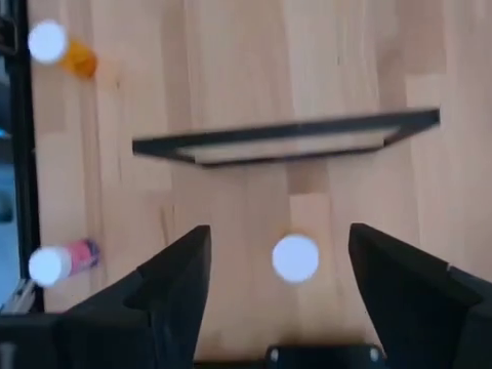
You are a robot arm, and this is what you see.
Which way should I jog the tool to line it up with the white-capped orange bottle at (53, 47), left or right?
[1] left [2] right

[1] left

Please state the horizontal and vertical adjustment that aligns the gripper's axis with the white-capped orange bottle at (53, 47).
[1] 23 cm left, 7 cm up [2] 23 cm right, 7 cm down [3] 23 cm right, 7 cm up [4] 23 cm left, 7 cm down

[1] 23 cm left, 7 cm up

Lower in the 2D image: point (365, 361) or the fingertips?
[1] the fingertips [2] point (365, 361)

[2] point (365, 361)

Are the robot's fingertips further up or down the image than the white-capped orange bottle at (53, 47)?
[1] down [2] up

[1] down

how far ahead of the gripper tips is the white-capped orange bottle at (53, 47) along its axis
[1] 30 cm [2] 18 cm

[1] 30 cm

